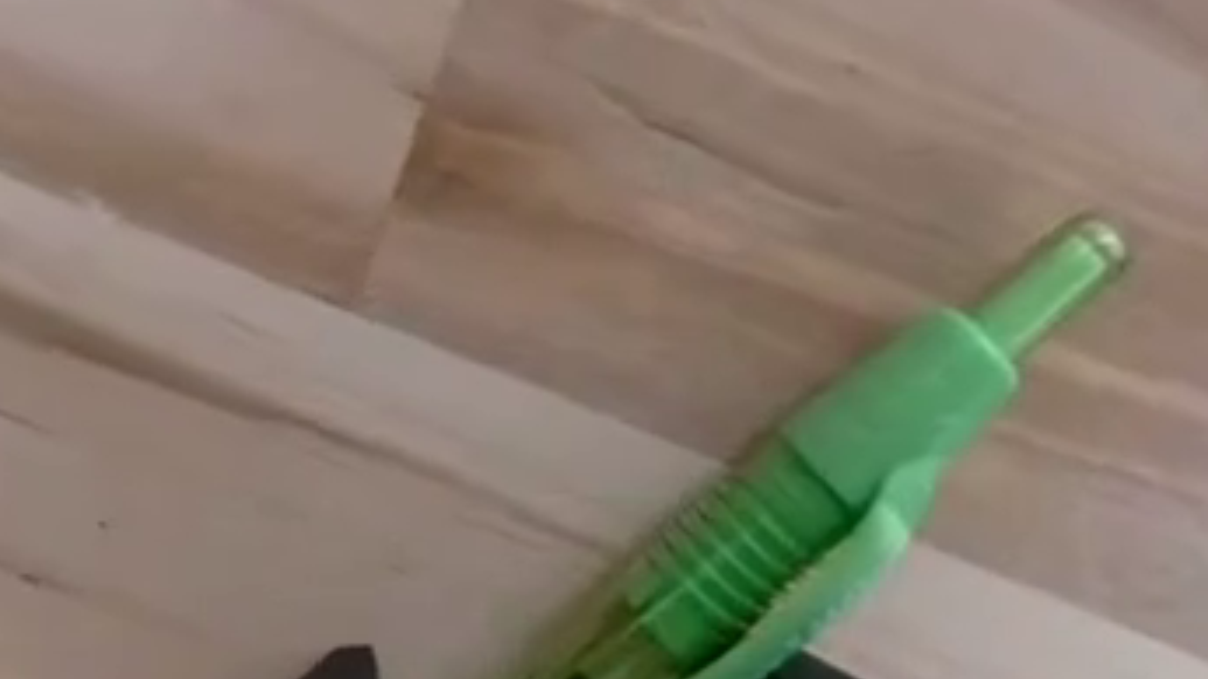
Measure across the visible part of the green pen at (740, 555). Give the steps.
Real size: about 1.3 cm
Endpoints: (692, 499), (813, 640)
Apparent size = sqrt((813 - 692)^2 + (640 - 499)^2) = 186 px
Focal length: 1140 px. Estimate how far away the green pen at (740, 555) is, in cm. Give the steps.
Distance = focal length * real size / apparent size = 1140 * 1.3 / 186 = 8.0 cm
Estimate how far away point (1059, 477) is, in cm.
7.8
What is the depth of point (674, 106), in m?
0.068
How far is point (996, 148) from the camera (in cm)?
7.1
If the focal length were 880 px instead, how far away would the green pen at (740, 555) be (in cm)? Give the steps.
Distance = focal length * real size / apparent size = 880 * 1.3 / 186 = 6.2 cm
